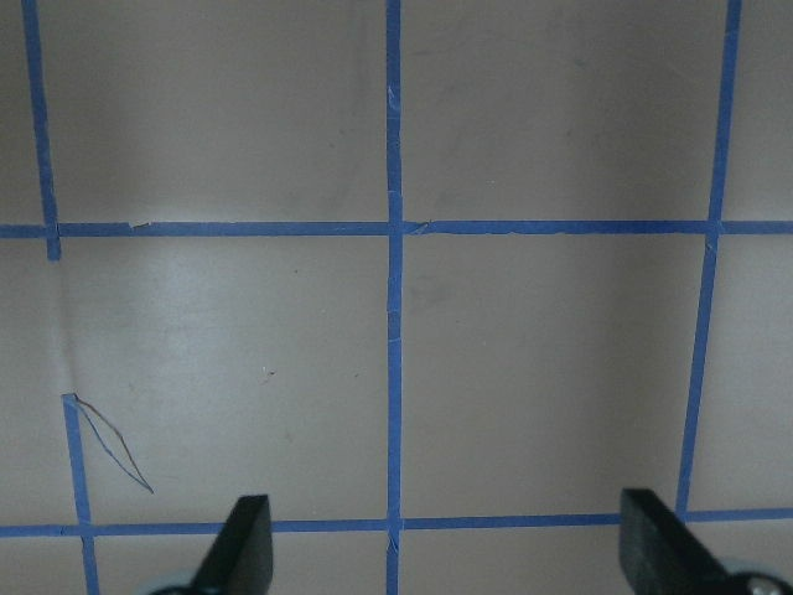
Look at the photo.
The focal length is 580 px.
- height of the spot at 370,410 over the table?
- Its height is 0.0 cm.
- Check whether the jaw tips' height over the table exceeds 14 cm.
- Yep.
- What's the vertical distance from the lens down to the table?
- It's 42.1 cm up.
